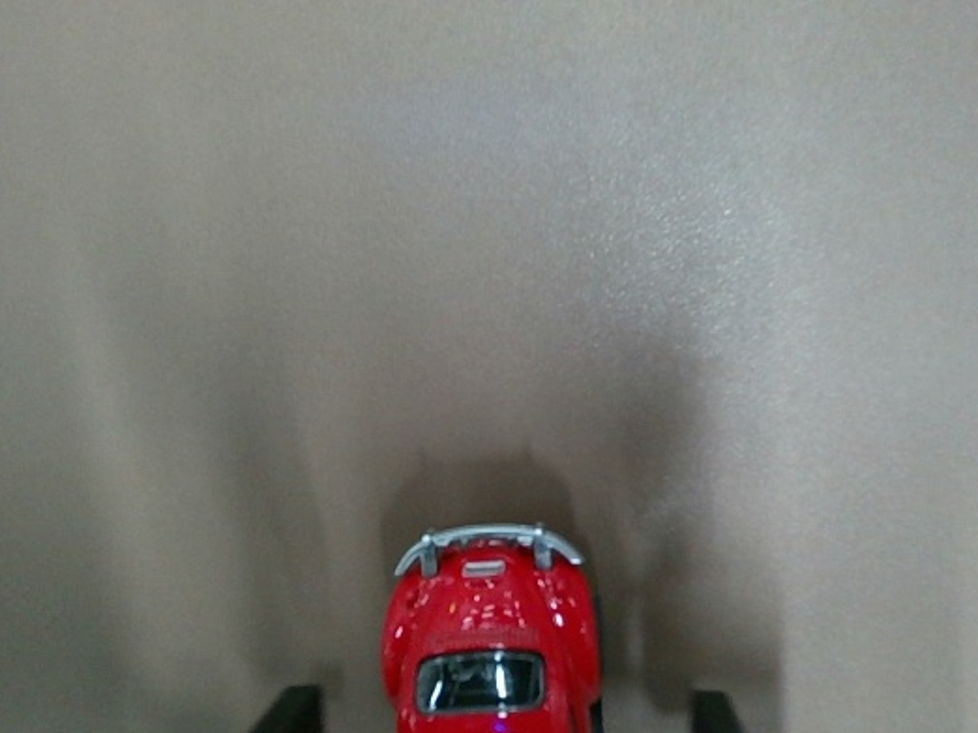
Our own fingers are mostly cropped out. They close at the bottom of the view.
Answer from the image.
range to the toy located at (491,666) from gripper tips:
3.9 centimeters
